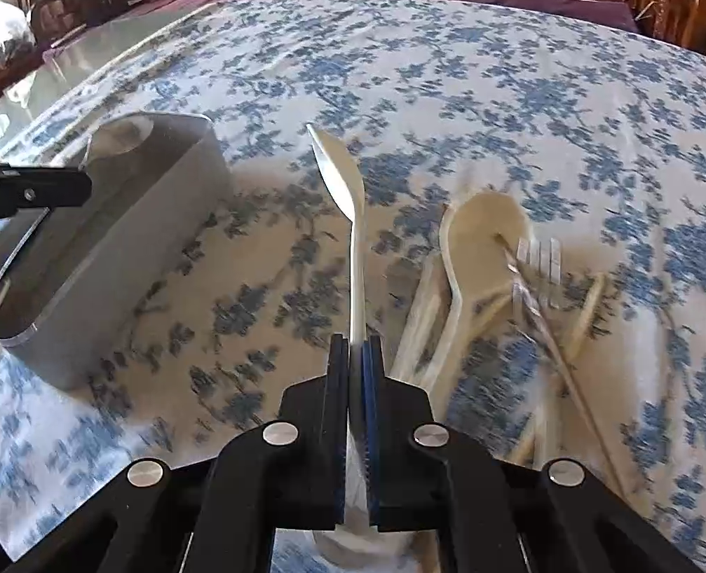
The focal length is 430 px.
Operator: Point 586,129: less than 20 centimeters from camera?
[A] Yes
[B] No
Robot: B
